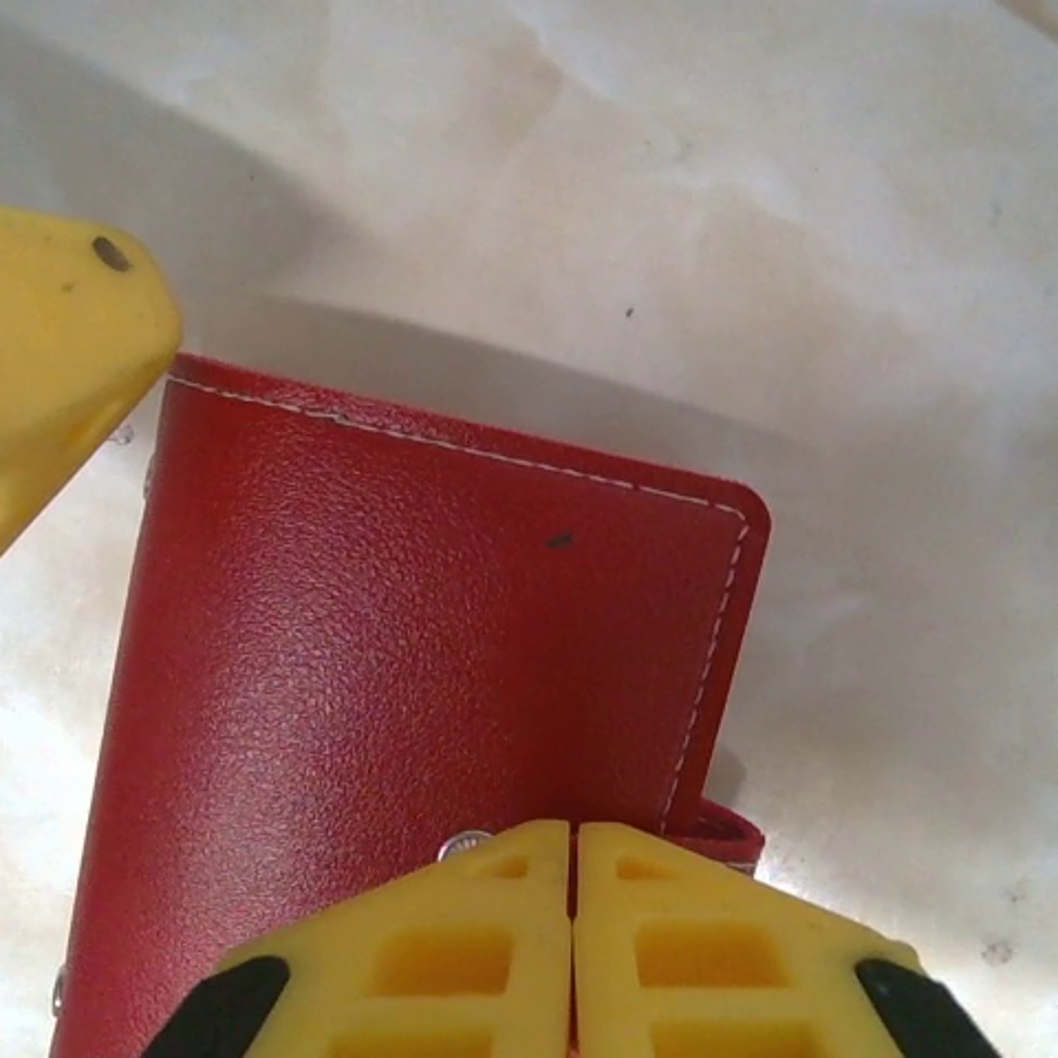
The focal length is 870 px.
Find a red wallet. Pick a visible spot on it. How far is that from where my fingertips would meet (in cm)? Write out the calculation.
Where the fingertips would meet: pixel (577, 865), depth ≈ 9.3 cm
Red wallet: pixel (417, 627), depth ≈ 10.0 cm
Ahead = object depth − fingertip depth = 10.0 − 9.3 = 0.7 cm
Right of the fingertips ≈ -1.8 cm
Down from the fingertips ≈ -2.5 cm
Total distance = √(ahead² + right² + down²) = √(0.7² + (-1.8)² + (-2.5)²) = 3.2 cm
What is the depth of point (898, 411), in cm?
11.3
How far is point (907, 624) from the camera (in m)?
0.117
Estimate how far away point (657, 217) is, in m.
0.112
